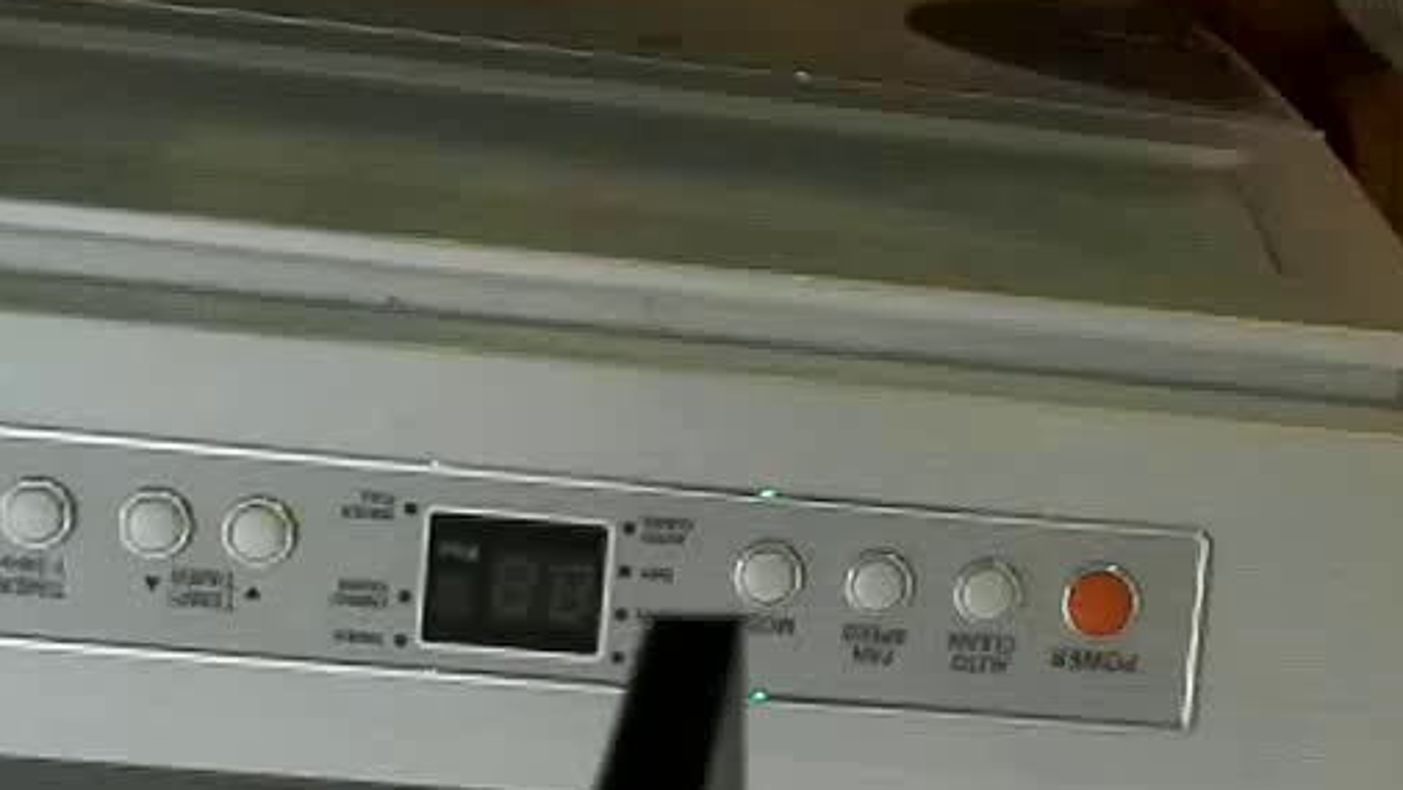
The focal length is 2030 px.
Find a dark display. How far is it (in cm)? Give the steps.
Position in the image: (517, 586)
Opposite edges: (424, 576), (606, 592)
Size in the image = √((606 − 424)² + (592 − 576)²) = 183 px
Actual size ≈ 4.1 cm
Distance from the camera = focal length × actual size / size in the image = 2030 × 4.1 / 183 = 45.5 cm
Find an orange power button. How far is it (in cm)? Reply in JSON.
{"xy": [1099, 602], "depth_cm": 47.4}
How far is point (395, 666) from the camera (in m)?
0.46
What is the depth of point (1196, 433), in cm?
47.2
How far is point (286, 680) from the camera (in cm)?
45.9
